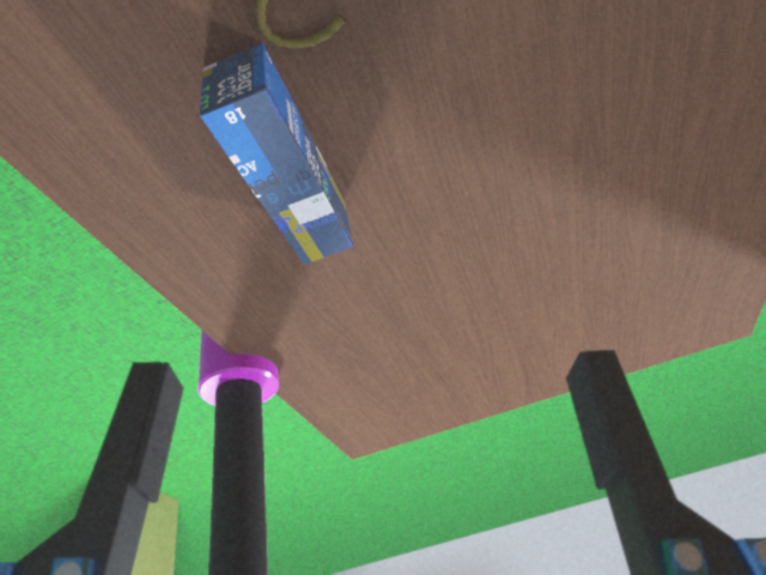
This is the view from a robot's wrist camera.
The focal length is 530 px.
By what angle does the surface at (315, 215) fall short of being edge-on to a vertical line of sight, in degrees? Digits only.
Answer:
90
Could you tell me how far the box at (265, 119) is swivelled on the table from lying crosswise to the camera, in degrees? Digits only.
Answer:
72
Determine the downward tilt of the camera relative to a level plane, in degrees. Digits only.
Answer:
39
